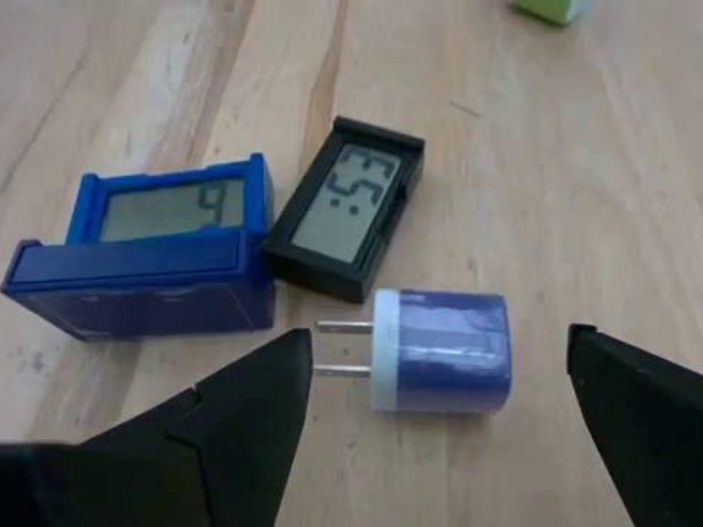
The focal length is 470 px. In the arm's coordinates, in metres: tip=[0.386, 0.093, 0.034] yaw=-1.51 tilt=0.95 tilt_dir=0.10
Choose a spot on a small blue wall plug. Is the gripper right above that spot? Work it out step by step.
Small blue wall plug: at (443, 349)
Going straight down, the gripper lands at: (437, 357)
Gap right in the picture ≈ 0.001 m
Gap up in the picture ≈ 0.002 m
Picture right, in the arm's axes = (cos(yaw), sin(yaw)) = (cos(-1.51), sin(-1.51)) = (0.061, -0.998)
Picture up, in the arm's axes = (-sin(yaw), cos(yaw)) = (0.998, 0.061)
Move = gap right * picture right + gap up * picture up = 0.001 * (0.061, -0.998) + 0.002 * (0.998, 0.061) = (0.002, -0.001) m
Target = tip + move = (0.386, 0.093) + (0.002, -0.001) = (0.388, 0.092) m
Length of the move = sqrt(0.002^2 + (-0.001)^2) = 0.002 m
Lined up (within 0.02 m)? 0.002 < 0.02, so yes
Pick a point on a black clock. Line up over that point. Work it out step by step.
Black clock: at (347, 196)
Going straight down, the gripper lands at: (437, 357)
Gap right in the picture ≈ -0.026 m
Gap up in the picture ≈ 0.062 m
Picture right, in the arm's axes = (cos(yaw), sin(yaw)) = (cos(-1.51), sin(-1.51)) = (0.061, -0.998)
Picture up, in the arm's axes = (-sin(yaw), cos(yaw)) = (0.998, 0.061)
Move = gap right * picture right + gap up * picture up = -0.026 * (0.061, -0.998) + 0.062 * (0.998, 0.061) = (0.060, 0.030) m
Target = tip + move = (0.386, 0.093) + (0.060, 0.030) = (0.446, 0.123) m
Length of the move = sqrt(0.060^2 + 0.030^2) = 0.067 m
Lined up before moving (within 0.02 m)? 0.067 >= 0.02, so no
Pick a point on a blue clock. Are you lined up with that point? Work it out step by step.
Blue clock: at (145, 264)
Going straight down, the gripper lands at: (437, 357)
Gap right in the picture ≈ -0.074 m
Gap up in the picture ≈ 0.022 m
Picture right, in the arm's axes = (cos(yaw), sin(yaw)) = (cos(-1.51), sin(-1.51)) = (0.061, -0.998)
Picture up, in the arm's axes = (-sin(yaw), cos(yaw)) = (0.998, 0.061)
Move = gap right * picture right + gap up * picture up = -0.074 * (0.061, -0.998) + 0.022 * (0.998, 0.061) = (0.017, 0.075) m
Target = tip + move = (0.386, 0.093) + (0.017, 0.075) = (0.403, 0.168) m
Length of the move = sqrt(0.017^2 + 0.075^2) = 0.077 m
Lined up (within 0.02 m)? 0.077 >= 0.02, so no
